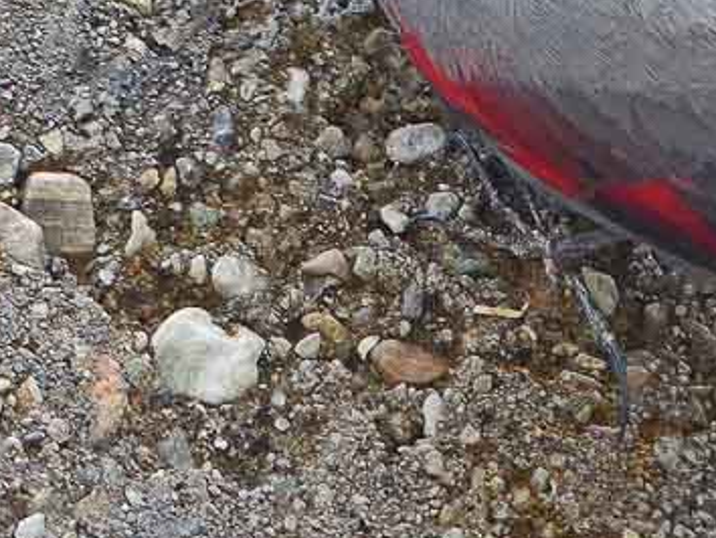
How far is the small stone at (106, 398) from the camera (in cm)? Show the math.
Opposite edges: (107, 355), (109, 438)
Actual size ≈ 14.3 cm
Apparent size = √((109 − 107)² + (438 − 355)²) = 83 px
Focal length ≈ 1810 px
Distance = focal length × actual size / apparent size = 1810 × 14.3 / 83 = 311.8 cm
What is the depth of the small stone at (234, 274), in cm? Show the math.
Opposite edges: (209, 279), (265, 279)
Actual size ≈ 10.2 cm
Apparent size = 265 − 209 = 56 px
Distance = focal length × actual size / apparent size = 1810 × 10.2 / 56 = 329.7 cm
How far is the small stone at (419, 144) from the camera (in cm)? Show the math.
Opposite edges: (384, 148), (447, 137)
Actual size ≈ 12.4 cm
Apparent size = √((447 − 384)² + (148 − 137)²) = 64 px
Distance = focal length × actual size / apparent size = 1810 × 12.4 / 64 = 350.7 cm
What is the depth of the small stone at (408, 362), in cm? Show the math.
Opposite edges: (369, 362), (446, 363)
Actual size ≈ 13.8 cm
Apparent size = √((446 − 369)² + (363 − 362)²) = 77 px
Distance = focal length × actual size / apparent size = 1810 × 13.8 / 77 = 324.4 cm
